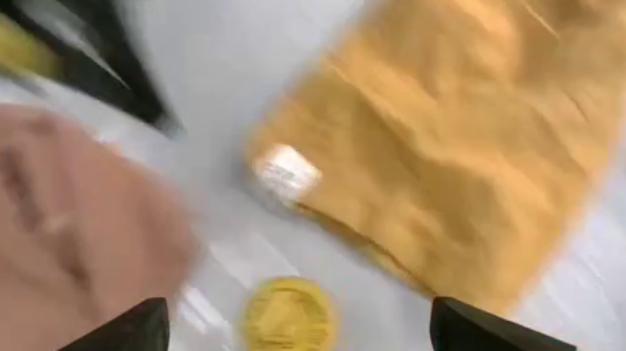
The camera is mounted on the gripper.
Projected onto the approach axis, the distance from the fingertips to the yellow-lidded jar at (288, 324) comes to 19.0cm.
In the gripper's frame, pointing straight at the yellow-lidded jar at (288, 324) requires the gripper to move down.
